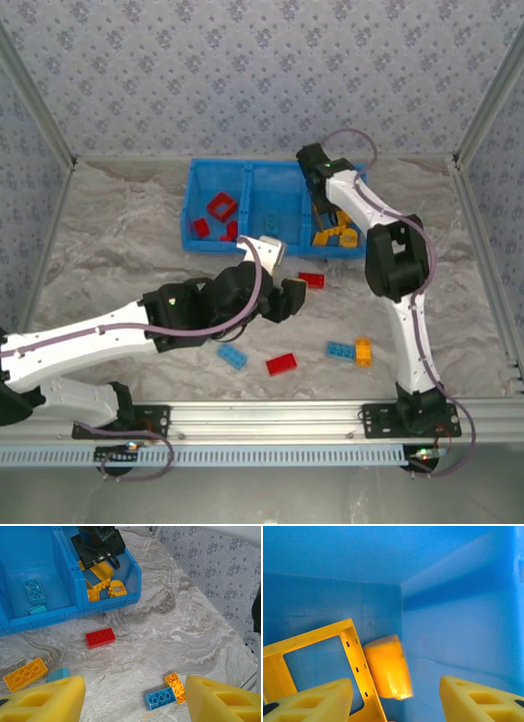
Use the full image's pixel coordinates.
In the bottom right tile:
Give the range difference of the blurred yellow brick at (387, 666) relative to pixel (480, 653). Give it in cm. 2.9
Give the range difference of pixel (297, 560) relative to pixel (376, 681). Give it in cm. -2.3
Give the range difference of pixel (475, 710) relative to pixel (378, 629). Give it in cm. -10.0
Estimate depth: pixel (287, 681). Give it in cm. 11.8
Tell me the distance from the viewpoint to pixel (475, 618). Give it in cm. 10.0
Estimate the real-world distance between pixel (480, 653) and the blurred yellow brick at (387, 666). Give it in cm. 6.8
